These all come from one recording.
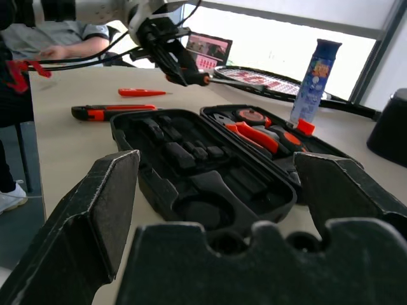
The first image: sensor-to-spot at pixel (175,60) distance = 392 mm
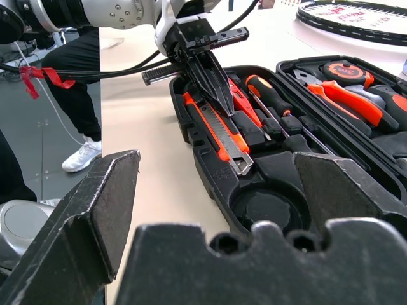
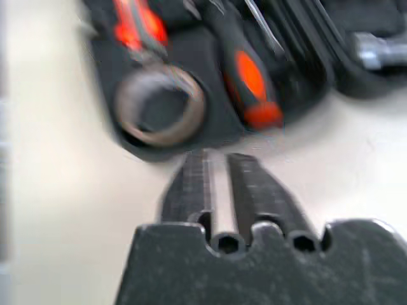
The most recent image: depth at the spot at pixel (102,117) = 178 mm
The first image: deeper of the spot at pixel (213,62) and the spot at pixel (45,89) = the spot at pixel (213,62)
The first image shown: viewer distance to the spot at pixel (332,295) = 39 mm
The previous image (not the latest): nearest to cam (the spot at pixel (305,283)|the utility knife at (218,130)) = the spot at pixel (305,283)
